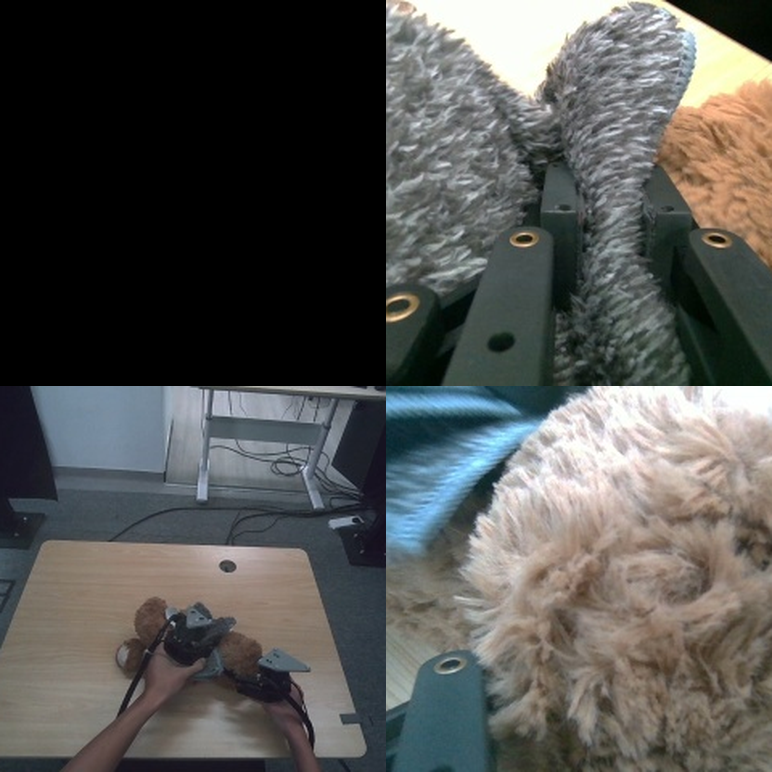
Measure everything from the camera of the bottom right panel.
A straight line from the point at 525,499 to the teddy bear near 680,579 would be 41 mm long.
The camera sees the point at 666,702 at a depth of 64 mm.
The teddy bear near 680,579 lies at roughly 68 mm from the camera.
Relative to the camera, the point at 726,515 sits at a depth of 68 mm.
